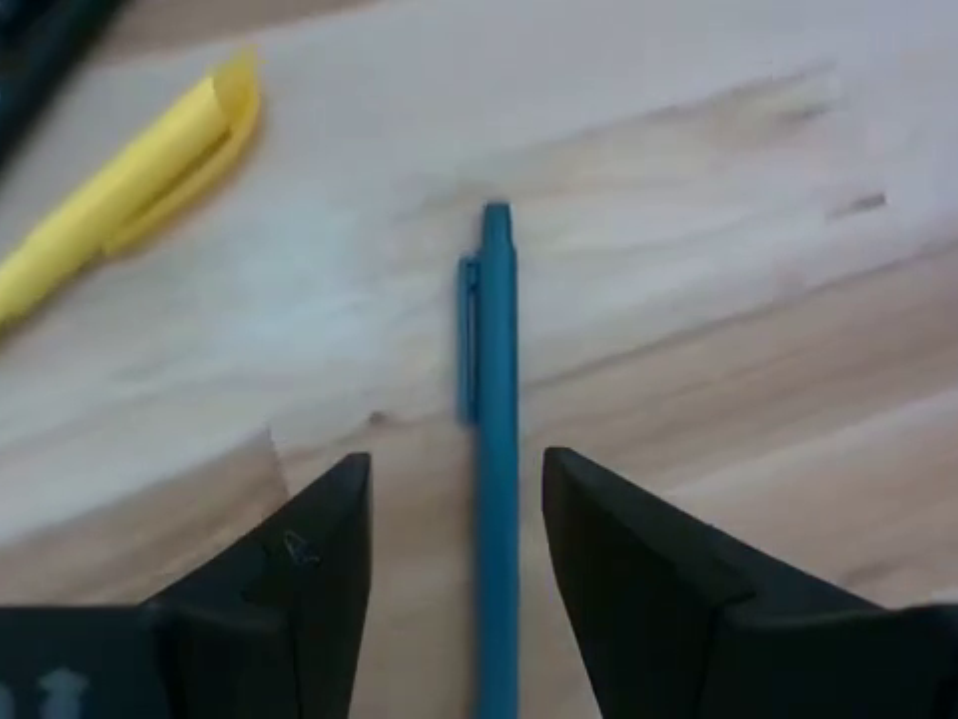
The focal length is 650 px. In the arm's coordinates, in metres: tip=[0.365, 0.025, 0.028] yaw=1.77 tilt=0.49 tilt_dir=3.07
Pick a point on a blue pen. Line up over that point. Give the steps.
Blue pen: at (493, 440)
Going straight down, the gripper lands at: (419, 469)
Error right in the picture ≈ 0.016 m
Error up in the picture ≈ 0.006 m
Picture right, in the arm's axes = (cos(yaw), sin(yaw)) = (cos(1.77), sin(1.77)) = (-0.198, 0.980)
Picture up, in the arm's axes = (-sin(yaw), cos(yaw)) = (-0.980, -0.198)
Move = error right × picture right + error up × picture up = 0.016 × (-0.198, 0.980) + 0.006 × (-0.980, -0.198) = (-0.009, 0.014) m
Target = tip + move = (0.365, 0.025) + (-0.009, 0.014) = (0.356, 0.039) m
Length of the move = √((-0.009)² + 0.014²) = 0.017 m
Lined up before moving (within 0.02 m)? 0.017 < 0.02, so yes
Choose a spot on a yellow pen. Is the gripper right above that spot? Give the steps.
Yellow pen: at (32, 282)
Going straight down, the gripper lands at: (419, 469)
Error right in the picture ≈ -0.083 m
Error up in the picture ≈ 0.039 m
Picture right, in the arm's axes = (cos(yaw), sin(yaw)) = (cos(1.77), sin(1.77)) = (-0.198, 0.980)
Picture up, in the arm's axes = (-sin(yaw), cos(yaw)) = (-0.980, -0.198)
Move = error right × picture right + error up × picture up = -0.083 × (-0.198, 0.980) + 0.039 × (-0.980, -0.198) = (-0.022, -0.089) m
Target = tip + move = (0.365, 0.025) + (-0.022, -0.089) = (0.343, -0.064) m
Length of the move = √((-0.022)² + (-0.089)²) = 0.092 m
Lined up (within 0.02 m)? 0.092 ≥ 0.02, so no
